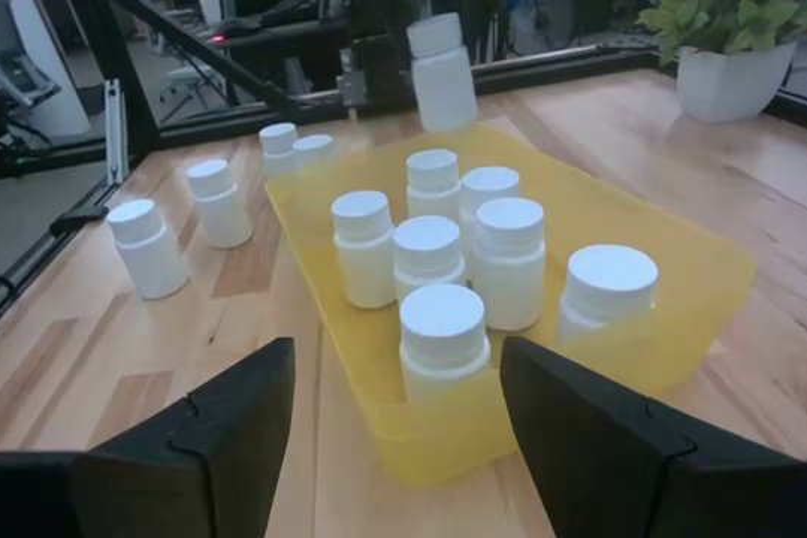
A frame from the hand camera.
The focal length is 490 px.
Check the distance from my fingertips to the bottle near (508,236). -> 16.5 cm
am I lined up on the cap near (359,208) to within 3.4 cm
Answer yes or no. -> yes
Left or right of the claw is the yellow basket near (443,435)? -> right
What depth does the camera see the yellow basket near (443,435) at? -> 19.6 cm
Compute the depth of the cap near (359,208) in camera coordinates. -> 29.8 cm
